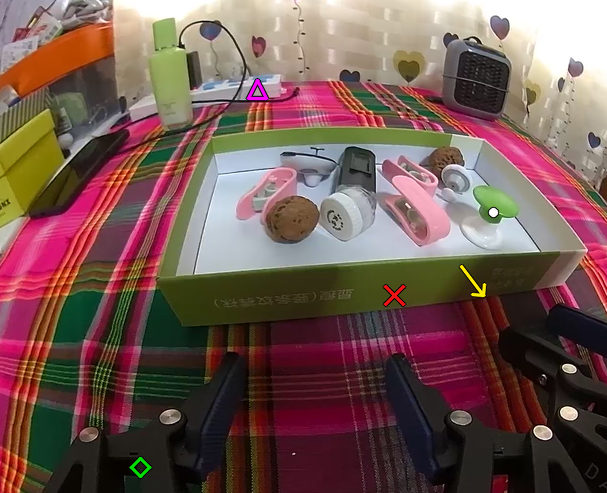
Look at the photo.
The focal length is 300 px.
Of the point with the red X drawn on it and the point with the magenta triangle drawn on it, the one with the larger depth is the point with the magenta triangle drawn on it.
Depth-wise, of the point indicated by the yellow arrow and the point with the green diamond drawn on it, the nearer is the point with the green diamond drawn on it.
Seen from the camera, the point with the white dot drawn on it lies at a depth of 5.9 in.
